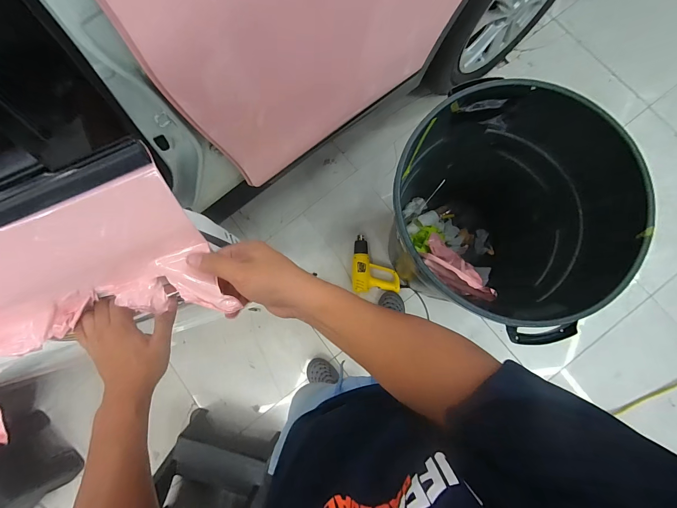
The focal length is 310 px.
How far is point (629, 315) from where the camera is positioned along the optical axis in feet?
3.879

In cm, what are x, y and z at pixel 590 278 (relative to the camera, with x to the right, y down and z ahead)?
(62.5, 6.1, 76.7)

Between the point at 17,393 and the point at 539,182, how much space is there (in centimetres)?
208.4

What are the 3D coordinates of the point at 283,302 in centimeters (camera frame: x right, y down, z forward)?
(-5.5, 4.9, 31.4)

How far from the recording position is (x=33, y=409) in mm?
1292

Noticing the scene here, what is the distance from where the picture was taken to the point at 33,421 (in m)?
1.287

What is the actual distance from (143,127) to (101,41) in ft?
0.817

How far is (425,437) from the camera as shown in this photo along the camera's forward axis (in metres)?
0.312

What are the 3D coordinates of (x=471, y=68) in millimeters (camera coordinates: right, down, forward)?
(555, -776, 1292)

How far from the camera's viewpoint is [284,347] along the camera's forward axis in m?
1.303

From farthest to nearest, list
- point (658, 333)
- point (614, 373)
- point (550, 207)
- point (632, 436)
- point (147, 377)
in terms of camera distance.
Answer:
point (614, 373)
point (658, 333)
point (550, 207)
point (147, 377)
point (632, 436)

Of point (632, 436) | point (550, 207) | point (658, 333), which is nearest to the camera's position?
point (632, 436)

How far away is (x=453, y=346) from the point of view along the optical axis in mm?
307

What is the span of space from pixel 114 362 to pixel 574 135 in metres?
1.065

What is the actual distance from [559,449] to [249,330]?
1249 mm

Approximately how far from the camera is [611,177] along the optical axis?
73.3 cm

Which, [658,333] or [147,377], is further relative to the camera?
[658,333]

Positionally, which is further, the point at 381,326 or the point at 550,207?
the point at 550,207

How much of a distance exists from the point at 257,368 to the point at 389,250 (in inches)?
29.71

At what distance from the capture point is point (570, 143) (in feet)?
2.665

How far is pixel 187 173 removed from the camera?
875mm

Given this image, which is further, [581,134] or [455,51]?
[455,51]

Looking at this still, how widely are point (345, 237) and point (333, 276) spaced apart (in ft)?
0.604
